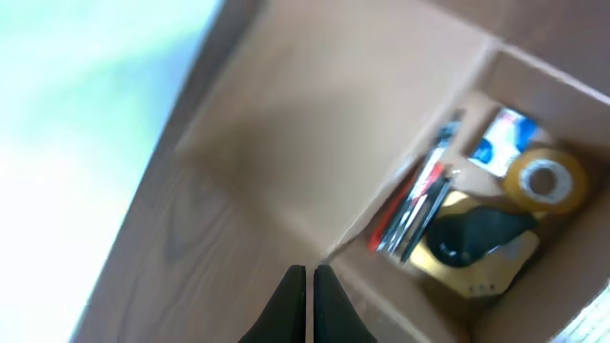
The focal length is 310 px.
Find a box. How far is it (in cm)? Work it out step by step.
Position in the image: (353, 72)
Opposite edges: (347, 280), (503, 42)
Size in the image = sqrt((503 - 347)^2 + (280 - 42)^2) = 285 px
Physical size: about 19.1 cm
Depth = focal length * physical size / size in the image = 310 * 19.1 / 285 = 20.8 cm
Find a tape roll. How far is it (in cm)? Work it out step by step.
Position in the image: (545, 180)
Opposite edges: (544, 210), (548, 149)
Size in the image = sqrt((548 - 544)^2 + (210 - 149)^2) = 61 px
Physical size: about 5.1 cm
Depth = focal length * physical size / size in the image = 310 * 5.1 / 61 = 25.9 cm
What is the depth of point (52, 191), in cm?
35.1
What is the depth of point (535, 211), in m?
0.262
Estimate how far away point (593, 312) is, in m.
0.183
